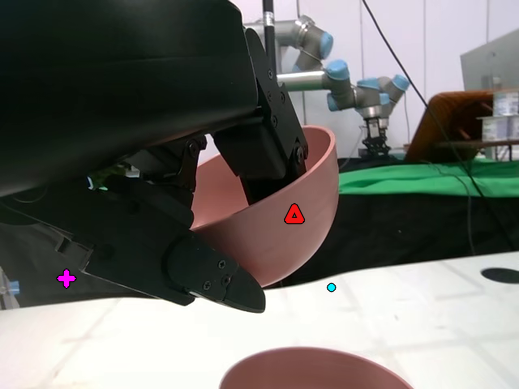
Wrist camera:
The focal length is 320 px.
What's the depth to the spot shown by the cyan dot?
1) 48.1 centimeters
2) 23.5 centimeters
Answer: 1
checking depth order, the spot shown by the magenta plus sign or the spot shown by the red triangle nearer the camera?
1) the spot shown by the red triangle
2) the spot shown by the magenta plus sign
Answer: 1
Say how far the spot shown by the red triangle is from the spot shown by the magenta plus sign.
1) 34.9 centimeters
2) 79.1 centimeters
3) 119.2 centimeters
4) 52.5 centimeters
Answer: 2
